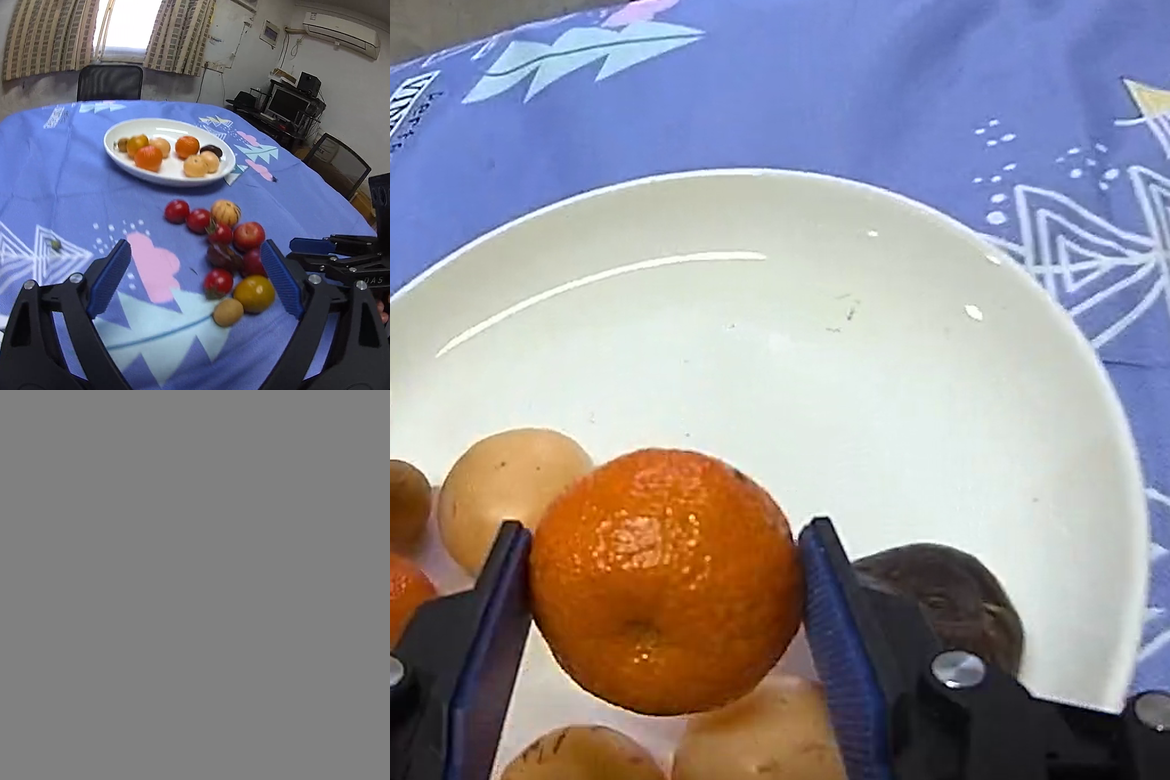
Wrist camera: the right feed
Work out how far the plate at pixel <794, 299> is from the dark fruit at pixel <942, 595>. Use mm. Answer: 120
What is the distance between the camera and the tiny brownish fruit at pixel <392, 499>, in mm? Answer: 176
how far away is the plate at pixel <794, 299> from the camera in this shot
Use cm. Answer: 22.7
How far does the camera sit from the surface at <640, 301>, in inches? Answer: 9.3
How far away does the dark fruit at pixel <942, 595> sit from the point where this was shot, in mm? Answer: 133
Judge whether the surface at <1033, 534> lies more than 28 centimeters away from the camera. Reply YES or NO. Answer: NO
